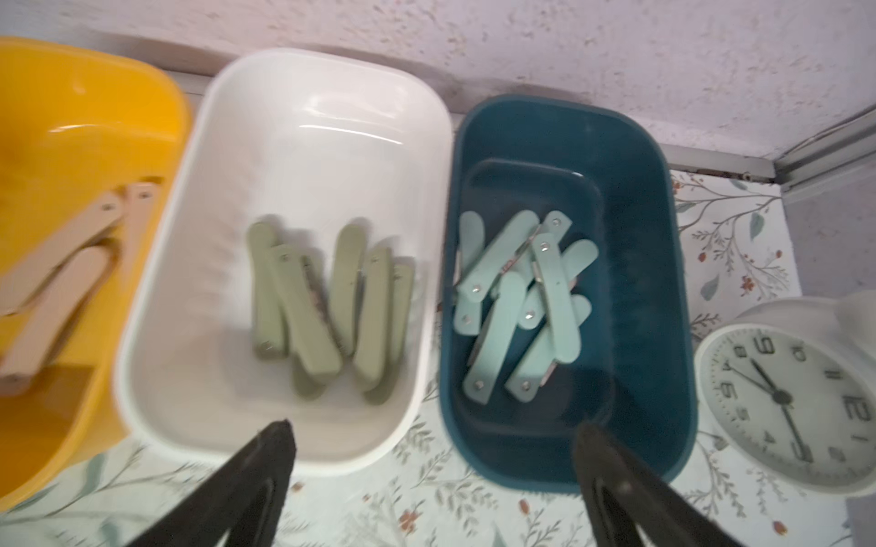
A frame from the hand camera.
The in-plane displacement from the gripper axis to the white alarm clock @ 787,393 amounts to 23.4cm right and 7.3cm down.
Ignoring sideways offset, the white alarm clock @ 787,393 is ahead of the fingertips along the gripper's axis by 8.6cm.
